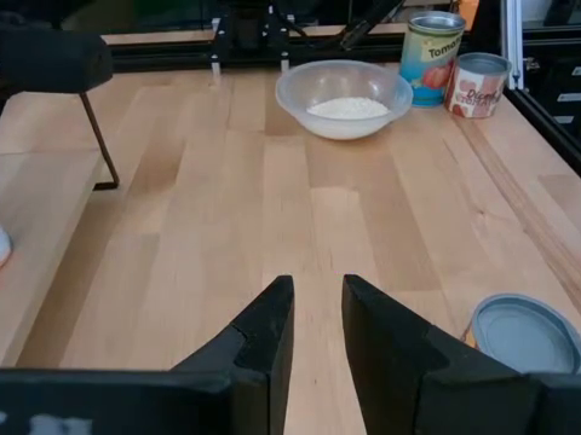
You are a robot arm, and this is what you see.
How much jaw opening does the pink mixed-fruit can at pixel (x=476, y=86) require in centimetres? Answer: 6.3cm
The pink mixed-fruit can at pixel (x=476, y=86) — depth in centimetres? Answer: 46.3cm
